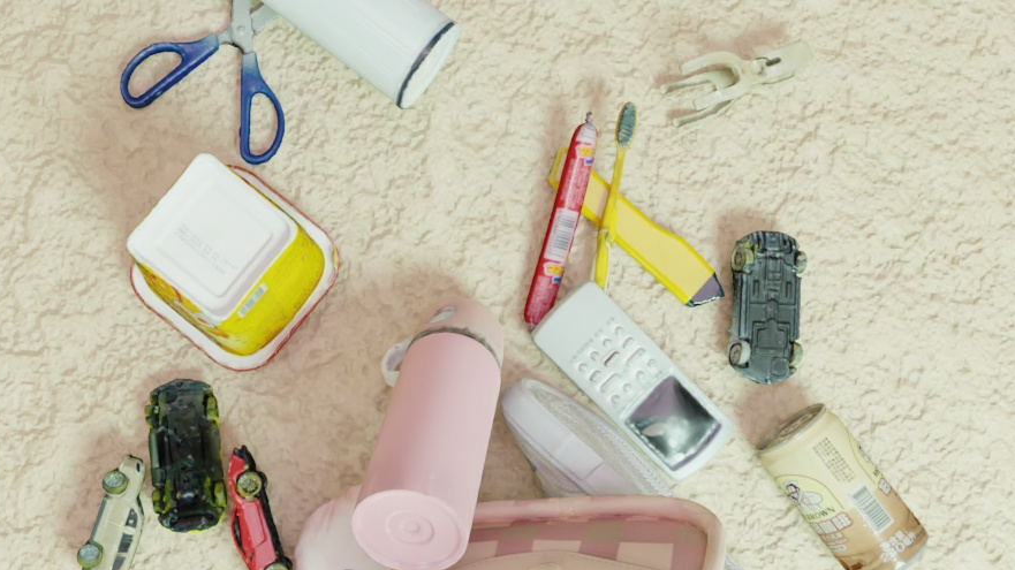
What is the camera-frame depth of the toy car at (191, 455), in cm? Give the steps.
Edges: (181, 379), (191, 532)
Actual span parallel to the image plane ~ 10.3 cm
Apparent span = sqrt((191 - 181)**2 + (532 - 379)**2) = 153 px
Focal length ~ 1060 px
Depth = focal length * actual span / apparent span = 1060 * 10.3 / 153 = 71.4 cm
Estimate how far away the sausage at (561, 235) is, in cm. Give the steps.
Edges: (589, 113), (531, 330)
Actual span parallel to the image plane ~ 15.4 cm
Apparent span = sqrt((589 - 531)**2 + (330 - 113)**2) = 225 px
Depth = focal length * actual span / apparent span = 1060 * 15.4 / 225 = 72.6 cm
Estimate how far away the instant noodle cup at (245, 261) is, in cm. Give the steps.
Edges: (158, 201), (304, 321)
Actual span parallel to the image plane ~ 11.9 cm
Apparent span = sqrt((304 - 158)**2 + (321 - 201)**2) = 189 px
Depth = focal length * actual span / apparent span = 1060 * 11.9 / 189 = 66.7 cm
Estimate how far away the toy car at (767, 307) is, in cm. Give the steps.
Edges: (770, 231), (763, 384)
Actual span parallel to the image plane ~ 10.6 cm
Apparent span = sqrt((770 - 763)**2 + (384 - 231)**2) = 153 px
Depth = focal length * actual span / apparent span = 1060 * 10.6 / 153 = 73.4 cm
